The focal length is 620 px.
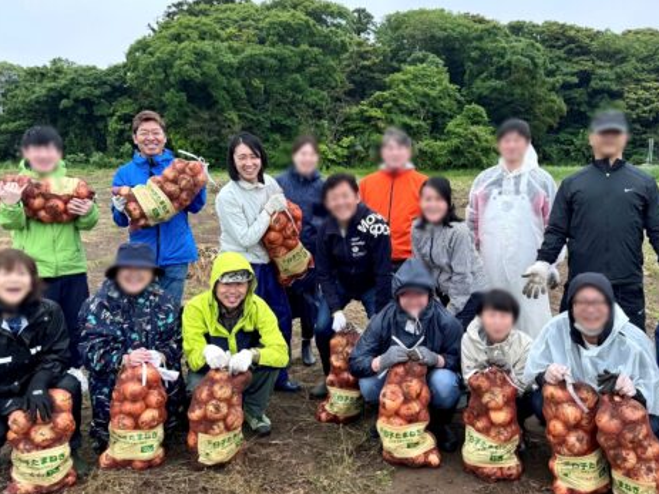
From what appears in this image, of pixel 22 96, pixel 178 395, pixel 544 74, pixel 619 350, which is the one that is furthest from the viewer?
pixel 22 96

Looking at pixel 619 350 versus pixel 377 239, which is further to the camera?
pixel 377 239

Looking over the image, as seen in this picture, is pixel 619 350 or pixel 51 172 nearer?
pixel 619 350

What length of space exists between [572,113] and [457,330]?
939 cm

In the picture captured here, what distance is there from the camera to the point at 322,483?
12.0 feet

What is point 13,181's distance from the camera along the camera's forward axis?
4072 millimetres

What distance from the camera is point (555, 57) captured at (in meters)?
20.9

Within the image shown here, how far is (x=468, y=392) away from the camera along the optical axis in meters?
4.03

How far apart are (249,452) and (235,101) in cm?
2154

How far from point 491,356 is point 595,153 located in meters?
1.41

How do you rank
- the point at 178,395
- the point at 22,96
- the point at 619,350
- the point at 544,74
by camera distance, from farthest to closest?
the point at 22,96
the point at 544,74
the point at 178,395
the point at 619,350

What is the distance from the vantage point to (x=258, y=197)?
14.5 ft

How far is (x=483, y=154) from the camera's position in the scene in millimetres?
12471

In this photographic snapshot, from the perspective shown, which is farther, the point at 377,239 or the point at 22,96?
the point at 22,96

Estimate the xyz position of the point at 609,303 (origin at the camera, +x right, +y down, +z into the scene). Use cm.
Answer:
(149, 30, 319)

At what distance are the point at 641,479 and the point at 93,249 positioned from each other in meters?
9.62

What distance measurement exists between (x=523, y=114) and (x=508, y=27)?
1107 inches

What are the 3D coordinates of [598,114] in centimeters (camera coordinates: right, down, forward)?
(169, -83, 378)

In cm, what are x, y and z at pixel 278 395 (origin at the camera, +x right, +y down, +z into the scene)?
(-40, 117, 497)

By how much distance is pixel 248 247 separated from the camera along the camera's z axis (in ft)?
14.5

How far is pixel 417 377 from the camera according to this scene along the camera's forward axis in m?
3.76

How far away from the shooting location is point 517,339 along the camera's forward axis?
12.2ft

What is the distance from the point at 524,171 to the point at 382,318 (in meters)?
1.41
